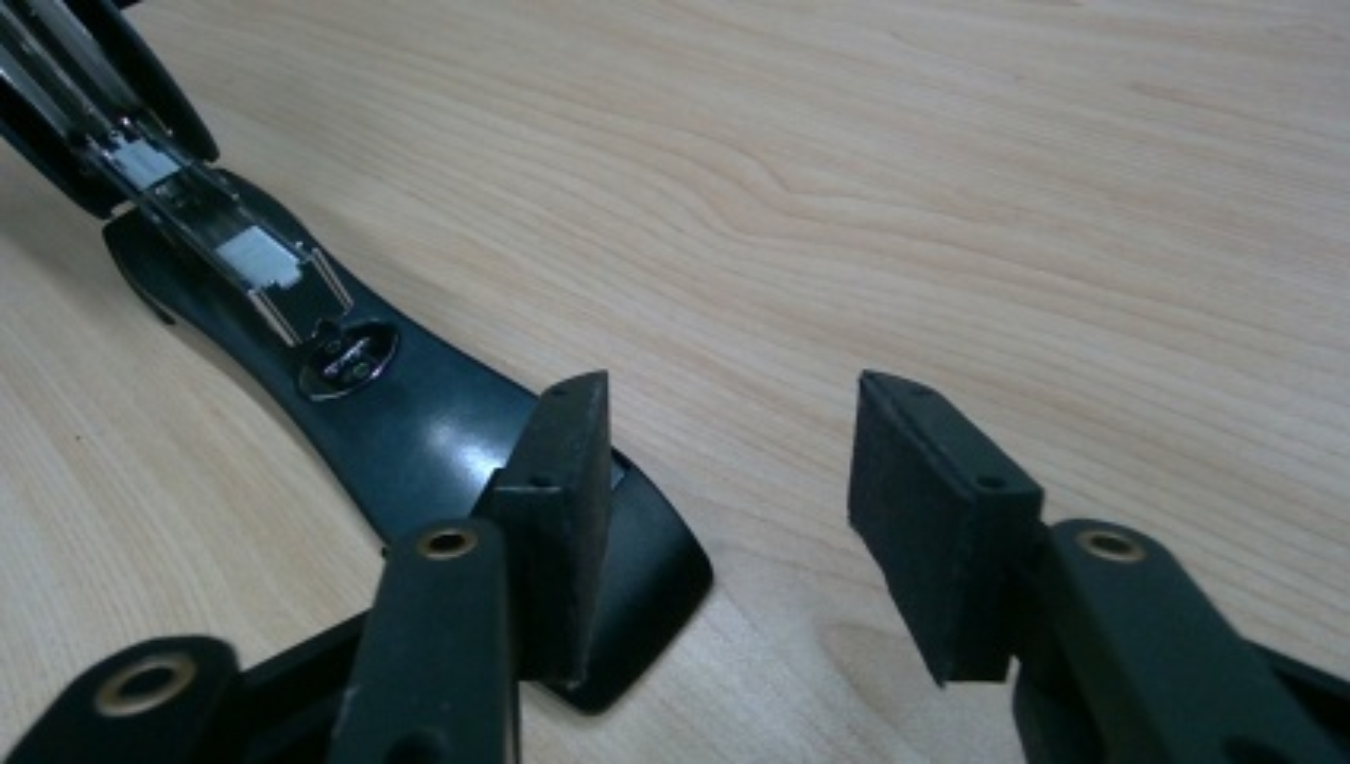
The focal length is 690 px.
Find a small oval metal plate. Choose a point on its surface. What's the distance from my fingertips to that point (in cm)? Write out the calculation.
Where the fingertips would meet: pixel (728, 421), depth ≈ 11.2 cm
Small oval metal plate: pixel (348, 358), depth ≈ 17.7 cm
Forward = object depth - fingertip depth = 17.7 - 11.2 = 6.5 cm
Right of the fingertips ≈ -9.2 cm
Down from the fingertips ≈ -1.2 cm
Distance = √(forward² + right² + down²) = √(6.5² + (-9.2)² + (-1.2)²) = 11.3 cm
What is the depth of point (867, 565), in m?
0.143
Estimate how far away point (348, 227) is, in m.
0.244
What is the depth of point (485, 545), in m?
0.068
